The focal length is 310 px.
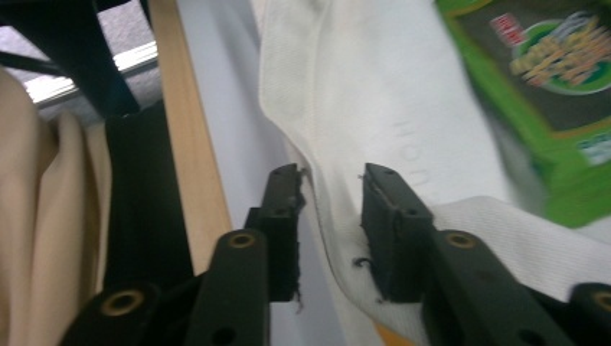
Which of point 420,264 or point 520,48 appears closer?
point 420,264

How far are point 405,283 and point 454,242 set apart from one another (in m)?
0.017

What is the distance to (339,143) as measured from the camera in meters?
0.154

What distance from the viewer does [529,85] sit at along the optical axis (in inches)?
6.35

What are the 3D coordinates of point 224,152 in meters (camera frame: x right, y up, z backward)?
(-0.052, 0.013, -0.202)

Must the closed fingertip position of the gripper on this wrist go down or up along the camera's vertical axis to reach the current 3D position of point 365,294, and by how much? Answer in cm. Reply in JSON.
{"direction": "down", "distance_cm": 3.3}

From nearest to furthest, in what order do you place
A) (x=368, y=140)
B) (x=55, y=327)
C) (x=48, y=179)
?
(x=368, y=140) → (x=55, y=327) → (x=48, y=179)

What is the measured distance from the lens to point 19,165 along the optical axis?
9.05 inches

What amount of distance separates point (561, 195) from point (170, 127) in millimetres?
239

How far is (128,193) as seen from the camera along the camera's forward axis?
0.277 m

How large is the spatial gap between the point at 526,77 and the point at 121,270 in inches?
11.85

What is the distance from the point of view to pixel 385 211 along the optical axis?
8.3 centimetres

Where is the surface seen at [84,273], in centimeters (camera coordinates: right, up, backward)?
(-16.0, -7.3, -22.5)

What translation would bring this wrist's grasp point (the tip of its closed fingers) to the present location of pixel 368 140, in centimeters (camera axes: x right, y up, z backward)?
(2.3, 2.3, -4.8)

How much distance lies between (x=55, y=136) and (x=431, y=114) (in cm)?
32.2

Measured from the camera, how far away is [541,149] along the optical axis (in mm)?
144

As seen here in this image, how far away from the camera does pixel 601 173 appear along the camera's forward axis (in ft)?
0.456

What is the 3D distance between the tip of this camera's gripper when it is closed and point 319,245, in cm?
6.2

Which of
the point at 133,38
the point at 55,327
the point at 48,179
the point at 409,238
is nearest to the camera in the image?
the point at 409,238

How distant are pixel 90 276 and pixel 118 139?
14.0 centimetres

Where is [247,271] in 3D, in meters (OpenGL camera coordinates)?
(-0.011, -0.019, -0.061)

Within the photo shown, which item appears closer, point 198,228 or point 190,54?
point 198,228

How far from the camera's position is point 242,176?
19.2cm

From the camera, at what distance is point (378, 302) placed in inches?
3.79

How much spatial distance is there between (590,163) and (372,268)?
0.117m

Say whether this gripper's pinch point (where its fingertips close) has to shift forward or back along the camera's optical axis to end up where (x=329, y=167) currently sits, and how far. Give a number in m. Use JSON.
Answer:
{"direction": "forward", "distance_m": 0.030}

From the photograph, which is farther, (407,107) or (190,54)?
(190,54)
